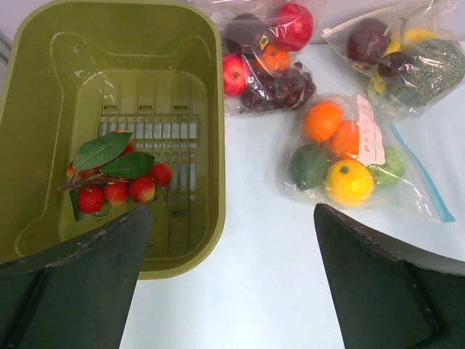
How far in front of the end effector tip, along its axis, is the orange fruit at (322, 121)? Measure in mm. Digits only. -> 304
Compared with the jaws, is the orange fruit at (322, 121) on the left or the right? -> right
